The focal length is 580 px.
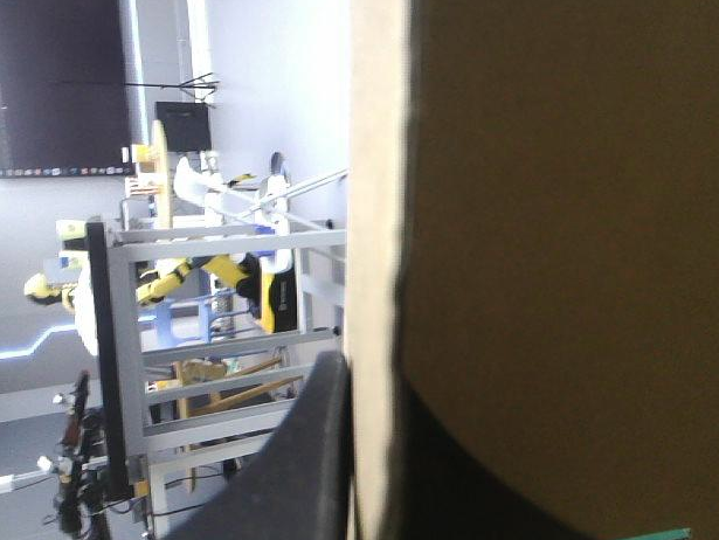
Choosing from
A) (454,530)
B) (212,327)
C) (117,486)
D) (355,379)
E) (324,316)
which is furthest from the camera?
(212,327)

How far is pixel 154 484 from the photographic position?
1.76 meters

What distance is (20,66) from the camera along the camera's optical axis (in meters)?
4.33

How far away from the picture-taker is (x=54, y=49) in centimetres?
437.4

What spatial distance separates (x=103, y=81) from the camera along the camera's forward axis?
452.9 centimetres

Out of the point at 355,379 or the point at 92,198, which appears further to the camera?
the point at 92,198

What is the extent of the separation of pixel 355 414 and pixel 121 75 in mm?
5095

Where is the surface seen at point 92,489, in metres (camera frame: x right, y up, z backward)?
(-0.780, -0.641, -1.733)

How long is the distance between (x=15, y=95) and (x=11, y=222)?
99.6cm

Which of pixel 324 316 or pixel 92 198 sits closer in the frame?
pixel 324 316

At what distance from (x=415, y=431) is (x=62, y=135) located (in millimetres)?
5154

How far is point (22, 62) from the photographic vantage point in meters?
4.33

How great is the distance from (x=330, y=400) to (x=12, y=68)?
5221 mm

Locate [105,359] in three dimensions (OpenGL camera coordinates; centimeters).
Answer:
(-67.1, -23.6, -154.4)

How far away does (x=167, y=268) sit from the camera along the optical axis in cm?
304.0

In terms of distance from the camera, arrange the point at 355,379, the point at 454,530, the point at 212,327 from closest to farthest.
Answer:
1. the point at 454,530
2. the point at 355,379
3. the point at 212,327

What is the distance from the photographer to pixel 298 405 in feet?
0.31

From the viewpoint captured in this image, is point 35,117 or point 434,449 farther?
point 35,117

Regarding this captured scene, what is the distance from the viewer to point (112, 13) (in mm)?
4436

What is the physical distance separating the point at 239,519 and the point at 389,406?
0.109ft

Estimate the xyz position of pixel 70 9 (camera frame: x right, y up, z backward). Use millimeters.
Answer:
(-2214, 1999, -4346)

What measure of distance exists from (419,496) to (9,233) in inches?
209.67

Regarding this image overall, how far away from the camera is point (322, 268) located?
8.355 ft
